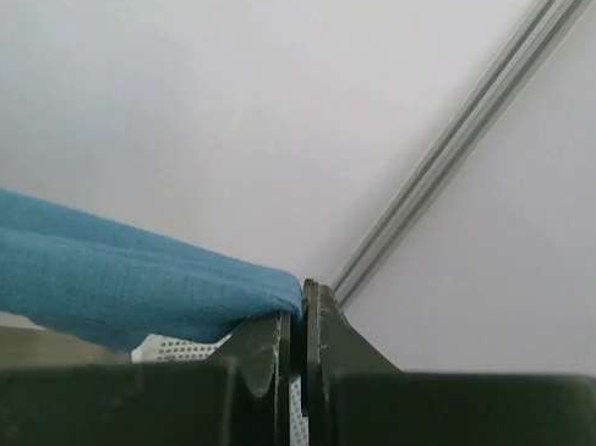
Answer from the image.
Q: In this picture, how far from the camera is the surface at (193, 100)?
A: Maybe 49.4 centimetres.
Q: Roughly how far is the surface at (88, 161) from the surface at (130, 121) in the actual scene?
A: Just about 7.0 centimetres.
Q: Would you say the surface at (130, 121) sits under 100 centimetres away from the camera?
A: yep
